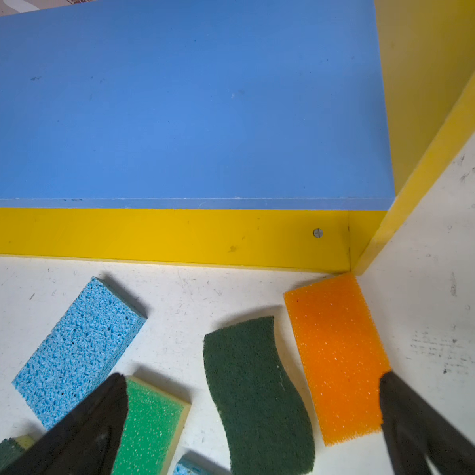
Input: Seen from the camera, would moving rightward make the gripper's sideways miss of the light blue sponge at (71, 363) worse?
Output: yes
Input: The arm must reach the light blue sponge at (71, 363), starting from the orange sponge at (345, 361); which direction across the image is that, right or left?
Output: left
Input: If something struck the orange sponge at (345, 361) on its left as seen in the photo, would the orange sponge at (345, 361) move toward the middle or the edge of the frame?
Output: the edge
